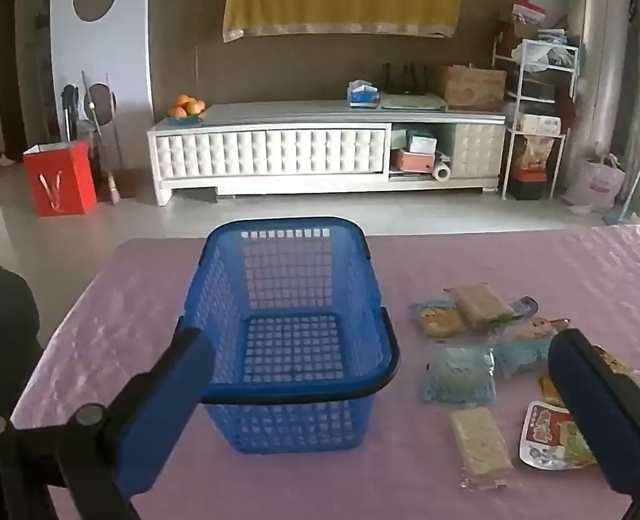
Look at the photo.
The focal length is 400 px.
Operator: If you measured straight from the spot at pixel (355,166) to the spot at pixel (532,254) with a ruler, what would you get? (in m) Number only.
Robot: 1.20
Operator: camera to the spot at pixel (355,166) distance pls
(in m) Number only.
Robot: 1.70
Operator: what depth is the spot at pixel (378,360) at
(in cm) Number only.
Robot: 28
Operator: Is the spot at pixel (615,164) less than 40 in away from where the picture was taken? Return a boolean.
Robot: False
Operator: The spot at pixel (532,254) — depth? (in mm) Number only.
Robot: 599
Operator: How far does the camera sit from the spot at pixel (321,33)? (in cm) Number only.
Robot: 166
